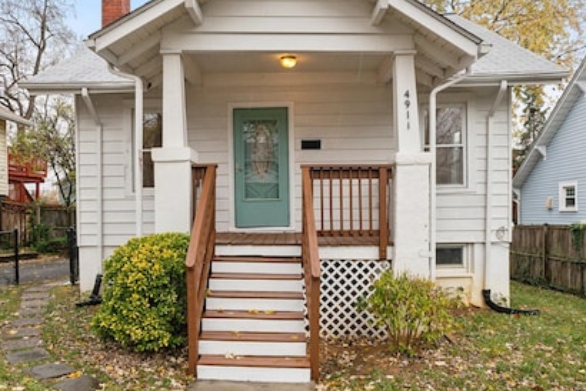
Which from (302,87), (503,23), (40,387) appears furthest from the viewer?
(503,23)

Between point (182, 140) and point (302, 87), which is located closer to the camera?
point (182, 140)

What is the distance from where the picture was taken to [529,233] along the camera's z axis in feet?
40.2

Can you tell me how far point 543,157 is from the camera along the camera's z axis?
16.4m

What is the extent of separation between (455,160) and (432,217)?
7.21 ft

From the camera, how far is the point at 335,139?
7739 millimetres

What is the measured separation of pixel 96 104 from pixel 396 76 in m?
4.87

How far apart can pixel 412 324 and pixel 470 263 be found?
313 cm

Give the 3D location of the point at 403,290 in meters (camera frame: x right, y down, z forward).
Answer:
(1.21, 1.03, 5.34)

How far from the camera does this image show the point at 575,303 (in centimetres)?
910

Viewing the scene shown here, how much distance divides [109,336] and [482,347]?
419 centimetres

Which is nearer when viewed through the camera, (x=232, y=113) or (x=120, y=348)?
(x=120, y=348)

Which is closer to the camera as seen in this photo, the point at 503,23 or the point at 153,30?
the point at 153,30

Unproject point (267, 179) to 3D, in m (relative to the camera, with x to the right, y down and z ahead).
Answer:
(-0.41, -0.28, 7.77)

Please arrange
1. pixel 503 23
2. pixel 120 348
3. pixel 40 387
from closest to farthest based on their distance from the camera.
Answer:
pixel 40 387 < pixel 120 348 < pixel 503 23

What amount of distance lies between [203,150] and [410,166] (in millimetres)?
3481

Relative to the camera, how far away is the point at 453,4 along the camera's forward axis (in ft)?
63.1

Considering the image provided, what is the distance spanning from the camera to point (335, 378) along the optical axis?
4715 mm

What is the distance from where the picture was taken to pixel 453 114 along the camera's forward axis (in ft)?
26.5

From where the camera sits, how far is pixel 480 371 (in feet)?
15.9

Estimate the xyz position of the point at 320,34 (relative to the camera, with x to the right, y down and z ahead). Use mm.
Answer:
(338, -1978, 5808)

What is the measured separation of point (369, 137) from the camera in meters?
7.73

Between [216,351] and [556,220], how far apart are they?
14.3 metres
